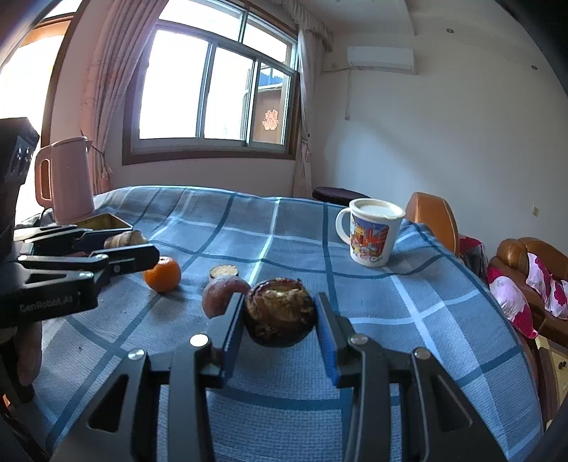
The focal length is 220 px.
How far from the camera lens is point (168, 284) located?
0.228 m

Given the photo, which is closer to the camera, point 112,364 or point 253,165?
point 112,364

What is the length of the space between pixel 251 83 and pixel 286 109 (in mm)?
608

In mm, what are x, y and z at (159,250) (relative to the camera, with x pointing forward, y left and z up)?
(317, 191, -12)

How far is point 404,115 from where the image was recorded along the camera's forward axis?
1.773 metres

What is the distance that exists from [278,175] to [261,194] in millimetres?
311

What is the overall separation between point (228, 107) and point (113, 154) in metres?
1.085

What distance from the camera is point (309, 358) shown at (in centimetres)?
17.5

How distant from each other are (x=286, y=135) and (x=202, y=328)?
8.053ft

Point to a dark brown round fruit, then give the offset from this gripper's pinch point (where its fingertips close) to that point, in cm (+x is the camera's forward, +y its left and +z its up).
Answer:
(280, 315), offset (-2.8, -0.1, 0.2)

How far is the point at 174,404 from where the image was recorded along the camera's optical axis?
0.148 ft

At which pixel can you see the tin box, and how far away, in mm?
(107, 220), 344 mm

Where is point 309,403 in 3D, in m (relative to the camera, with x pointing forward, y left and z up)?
(0.132, -0.024, -0.122)

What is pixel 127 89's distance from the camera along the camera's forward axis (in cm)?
80.2

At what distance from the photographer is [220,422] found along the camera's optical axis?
0.356ft

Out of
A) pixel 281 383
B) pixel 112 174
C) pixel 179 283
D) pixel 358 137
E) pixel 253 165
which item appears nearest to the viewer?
pixel 281 383

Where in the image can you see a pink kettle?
(66,181)

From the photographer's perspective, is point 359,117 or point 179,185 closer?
point 179,185

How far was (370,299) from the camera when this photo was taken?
260 mm

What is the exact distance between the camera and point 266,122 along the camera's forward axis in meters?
2.058

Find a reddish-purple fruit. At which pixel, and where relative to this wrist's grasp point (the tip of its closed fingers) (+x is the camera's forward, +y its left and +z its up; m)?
[220, 295], offset (0.057, 0.052, -0.010)
